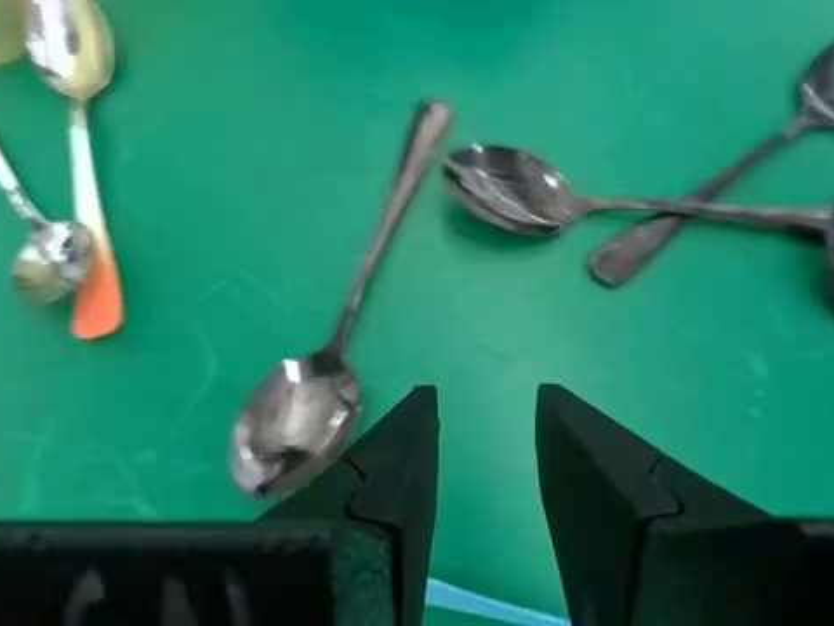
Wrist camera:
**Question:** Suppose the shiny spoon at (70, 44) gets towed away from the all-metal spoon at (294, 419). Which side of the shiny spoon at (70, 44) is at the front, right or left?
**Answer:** left

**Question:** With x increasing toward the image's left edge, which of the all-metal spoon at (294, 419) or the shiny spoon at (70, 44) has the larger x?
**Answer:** the shiny spoon

